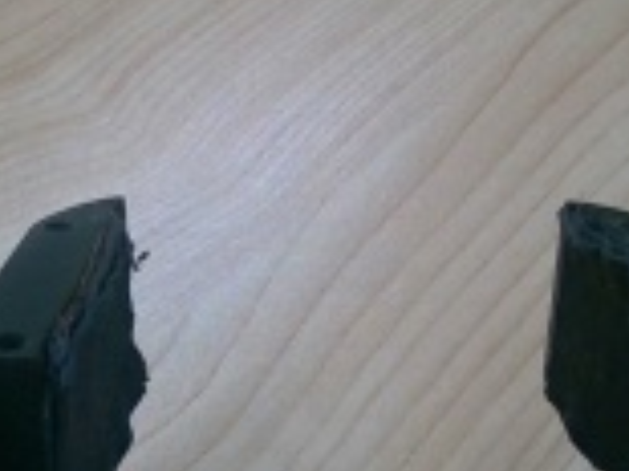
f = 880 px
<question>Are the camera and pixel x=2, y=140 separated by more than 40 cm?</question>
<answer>no</answer>
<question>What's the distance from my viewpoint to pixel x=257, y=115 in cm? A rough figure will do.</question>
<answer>20 cm</answer>
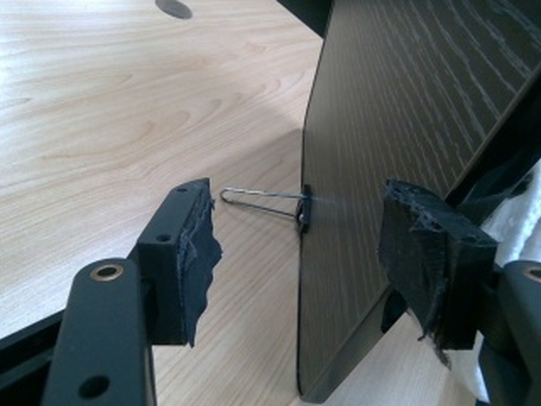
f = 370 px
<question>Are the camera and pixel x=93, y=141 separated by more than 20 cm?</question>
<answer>yes</answer>
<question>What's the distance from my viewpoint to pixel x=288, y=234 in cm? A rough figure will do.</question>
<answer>31 cm</answer>
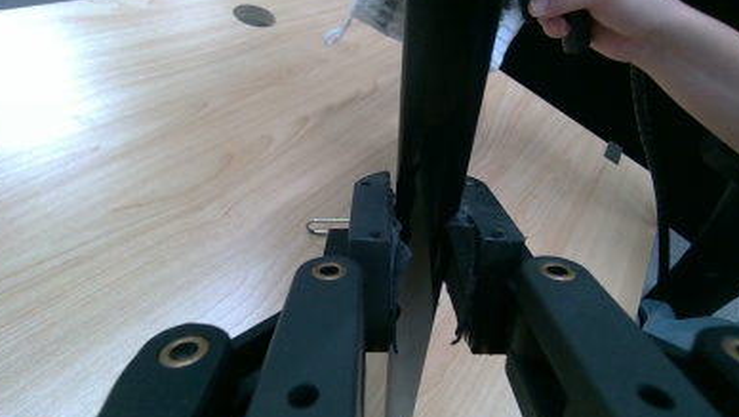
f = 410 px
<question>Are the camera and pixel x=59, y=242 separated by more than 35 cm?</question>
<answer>no</answer>
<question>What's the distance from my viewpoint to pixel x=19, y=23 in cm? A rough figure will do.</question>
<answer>36 cm</answer>
